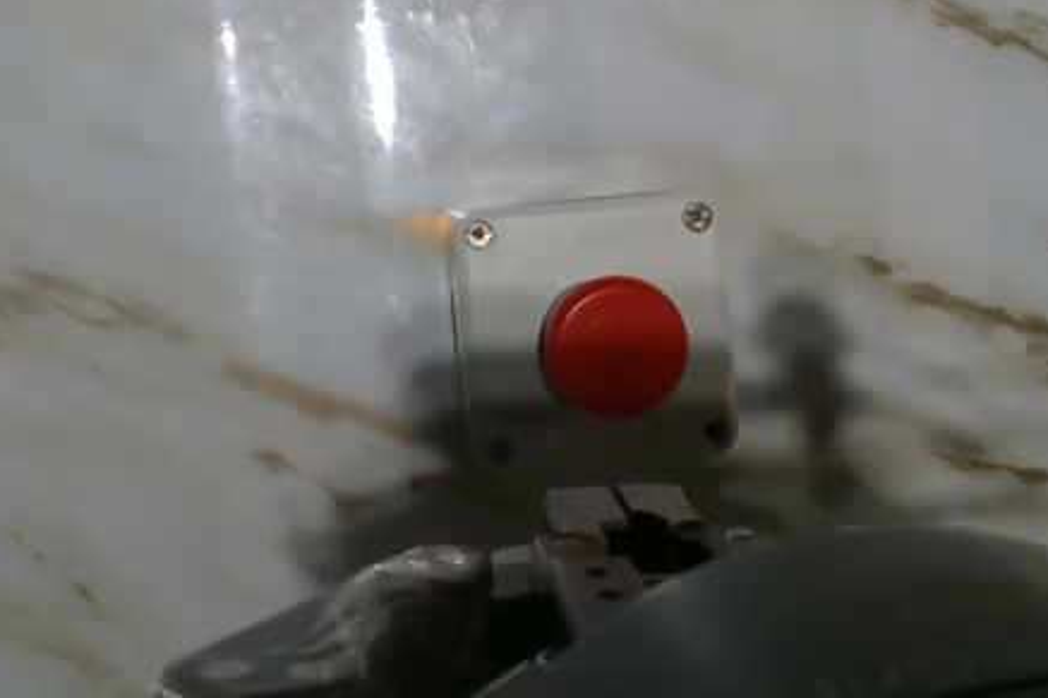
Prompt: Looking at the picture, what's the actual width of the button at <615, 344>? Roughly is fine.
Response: 36 mm

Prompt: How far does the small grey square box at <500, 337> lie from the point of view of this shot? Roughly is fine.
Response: 290 mm

